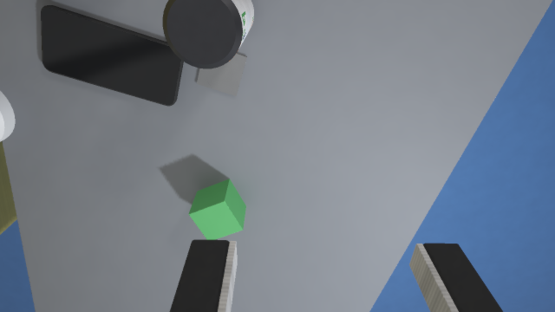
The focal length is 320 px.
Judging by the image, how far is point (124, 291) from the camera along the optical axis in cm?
52.9

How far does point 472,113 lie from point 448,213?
122.9 centimetres

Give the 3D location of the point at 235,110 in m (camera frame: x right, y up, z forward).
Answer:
(-0.050, 0.054, 0.377)

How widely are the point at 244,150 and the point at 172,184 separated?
0.366ft

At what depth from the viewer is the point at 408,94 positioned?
0.37 m

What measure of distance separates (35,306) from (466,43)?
75.3 centimetres

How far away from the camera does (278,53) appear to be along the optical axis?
1.134ft

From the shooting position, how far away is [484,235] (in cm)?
150.1

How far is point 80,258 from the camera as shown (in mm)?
493

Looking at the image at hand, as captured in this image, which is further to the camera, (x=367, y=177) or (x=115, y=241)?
(x=115, y=241)

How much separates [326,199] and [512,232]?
4.940ft

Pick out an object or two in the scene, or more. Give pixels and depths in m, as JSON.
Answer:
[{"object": "block", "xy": [218, 211], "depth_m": 0.386}, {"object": "can", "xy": [206, 29], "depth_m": 0.208}, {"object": "phone", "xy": [109, 55], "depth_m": 0.338}]

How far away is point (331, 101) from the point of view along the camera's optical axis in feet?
1.22

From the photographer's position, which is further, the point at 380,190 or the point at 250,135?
the point at 380,190

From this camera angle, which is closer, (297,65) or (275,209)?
(297,65)

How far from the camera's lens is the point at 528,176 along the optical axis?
1.34 metres

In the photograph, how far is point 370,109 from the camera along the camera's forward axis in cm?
37.7

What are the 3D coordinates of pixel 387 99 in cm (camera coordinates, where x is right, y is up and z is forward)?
(12.8, 6.6, 37.1)
